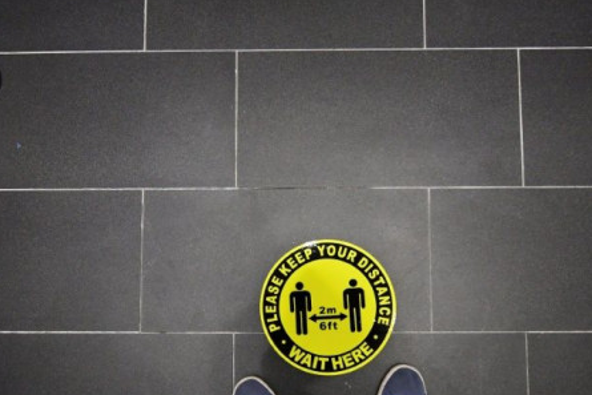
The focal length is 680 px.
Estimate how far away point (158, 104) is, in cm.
148.5
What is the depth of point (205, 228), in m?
1.454
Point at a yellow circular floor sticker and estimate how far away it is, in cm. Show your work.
Pixel: (327, 307)
Endpoints: (274, 265), (381, 350)
Size in the image = √((381 - 274)² + (350 - 265)²) = 137 px
True size ≈ 28.6 cm
Distance = focal length × true size / size in the image = 680 × 28.6 / 137 = 142.0 cm
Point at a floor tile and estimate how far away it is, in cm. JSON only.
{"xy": [575, 258], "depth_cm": 144.3}
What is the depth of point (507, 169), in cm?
146.1
